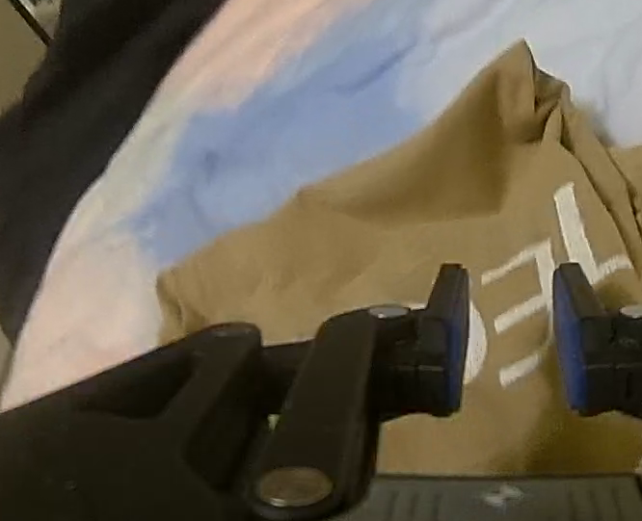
### Is the camera closer to pixel column 591, row 108 than to pixel column 381, row 94? Format: JSON
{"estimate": true}

### Guess how far pixel column 125, row 32 is from the lens. Answer in centimetres. Format: JSON
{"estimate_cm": 64.1}

### Depth reading at pixel column 89, row 360 (centimetres)? Format: JSON
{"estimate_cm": 48.6}

### Tell me how far into the scene pixel column 356, row 352 sits, measured from the camera. Answer in centimetres. Format: JSON
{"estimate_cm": 8.6}

### Please determine how far apart pixel column 89, row 360 and pixel column 381, row 94 are. Answer in centimetres. Format: JSON
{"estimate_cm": 27.9}

### Checking: how far is pixel column 55, row 110 from my camera right now (centimetres)? Format: JSON
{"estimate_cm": 66.4}

